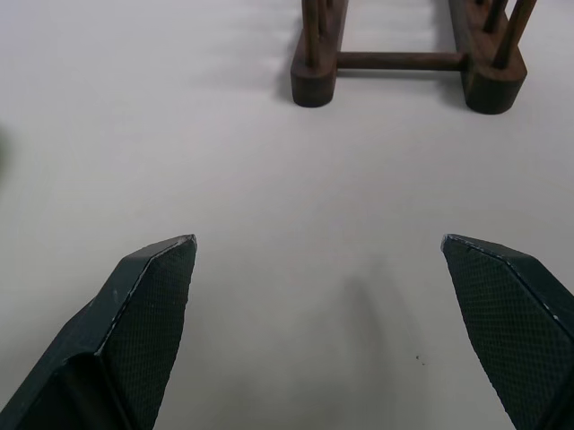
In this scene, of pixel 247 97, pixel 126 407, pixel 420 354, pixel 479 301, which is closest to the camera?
pixel 126 407

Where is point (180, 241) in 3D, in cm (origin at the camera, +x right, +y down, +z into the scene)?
(-2.8, 0.7, 9.4)

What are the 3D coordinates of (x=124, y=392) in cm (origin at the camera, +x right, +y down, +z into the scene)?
(-2.8, 3.1, 6.0)

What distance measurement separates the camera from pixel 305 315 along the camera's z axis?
0.399 ft

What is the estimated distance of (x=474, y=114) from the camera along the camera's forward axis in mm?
177

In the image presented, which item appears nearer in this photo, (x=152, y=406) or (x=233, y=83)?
(x=152, y=406)

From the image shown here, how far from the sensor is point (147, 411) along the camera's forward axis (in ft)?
0.219

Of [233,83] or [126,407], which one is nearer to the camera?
[126,407]

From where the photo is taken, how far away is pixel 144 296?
6.9 cm

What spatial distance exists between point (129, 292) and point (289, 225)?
3.34 inches

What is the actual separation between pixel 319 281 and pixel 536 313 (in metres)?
0.073

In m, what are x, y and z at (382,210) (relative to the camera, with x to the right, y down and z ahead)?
(0.039, -0.003, 0.144)

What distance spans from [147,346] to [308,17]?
0.537 feet

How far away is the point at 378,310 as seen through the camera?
0.120 m

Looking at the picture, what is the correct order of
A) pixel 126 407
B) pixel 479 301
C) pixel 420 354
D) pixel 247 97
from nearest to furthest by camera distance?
pixel 126 407 → pixel 479 301 → pixel 420 354 → pixel 247 97

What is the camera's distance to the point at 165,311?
7.7 centimetres

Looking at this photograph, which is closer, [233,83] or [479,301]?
[479,301]

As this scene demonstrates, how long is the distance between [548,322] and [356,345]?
2.46 inches

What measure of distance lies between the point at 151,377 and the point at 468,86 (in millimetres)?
193

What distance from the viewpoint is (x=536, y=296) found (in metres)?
0.065

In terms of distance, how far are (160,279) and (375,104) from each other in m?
0.152

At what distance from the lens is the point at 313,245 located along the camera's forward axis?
0.138 metres

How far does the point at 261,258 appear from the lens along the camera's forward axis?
0.135m
